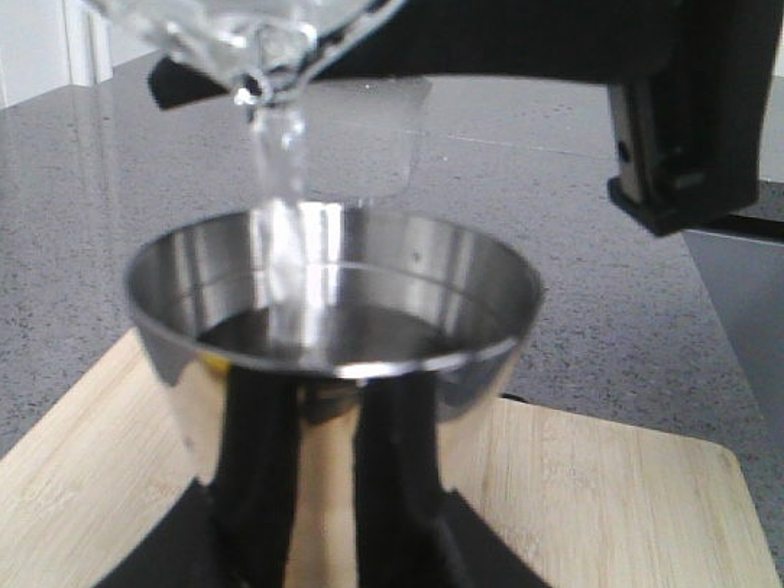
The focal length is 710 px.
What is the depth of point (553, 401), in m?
0.357
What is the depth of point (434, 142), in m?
0.726
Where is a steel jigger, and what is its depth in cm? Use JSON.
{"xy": [331, 387], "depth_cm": 6.2}
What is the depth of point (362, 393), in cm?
6.3
